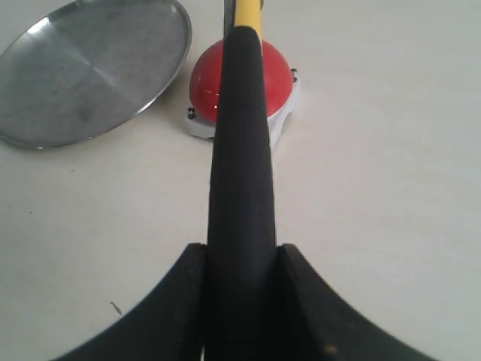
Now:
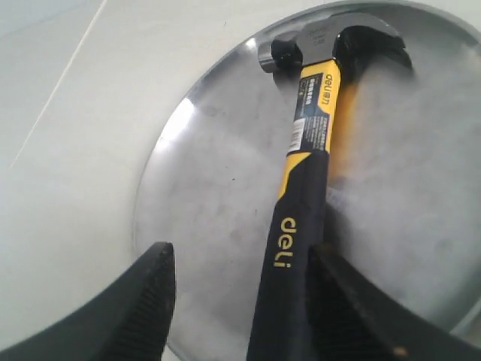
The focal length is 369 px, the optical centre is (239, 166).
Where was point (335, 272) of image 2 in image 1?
on the gripper
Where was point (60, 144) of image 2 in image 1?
out of view
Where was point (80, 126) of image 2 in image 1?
out of view
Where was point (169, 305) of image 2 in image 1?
on the gripper
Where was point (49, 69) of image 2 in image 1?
out of view
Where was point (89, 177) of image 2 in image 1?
out of view
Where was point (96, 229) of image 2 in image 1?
out of view
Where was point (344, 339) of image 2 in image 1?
on the gripper
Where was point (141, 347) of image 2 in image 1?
on the gripper
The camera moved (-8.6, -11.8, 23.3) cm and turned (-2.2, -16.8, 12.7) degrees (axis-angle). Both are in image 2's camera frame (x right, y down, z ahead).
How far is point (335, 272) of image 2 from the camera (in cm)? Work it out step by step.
In image 1: it moves with the camera, so can't triangulate
Depth: about 9.5 cm
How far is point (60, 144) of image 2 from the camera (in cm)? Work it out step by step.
In image 1: out of view, so can't triangulate
Depth: about 43.5 cm
